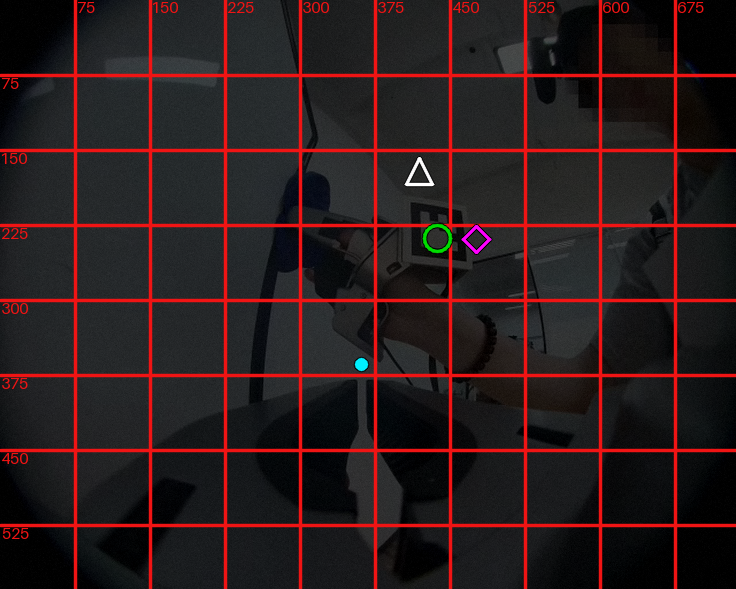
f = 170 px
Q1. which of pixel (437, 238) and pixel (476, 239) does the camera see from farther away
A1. My answer is pixel (476, 239).

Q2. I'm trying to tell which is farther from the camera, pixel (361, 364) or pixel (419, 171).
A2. Pixel (419, 171) is farther.

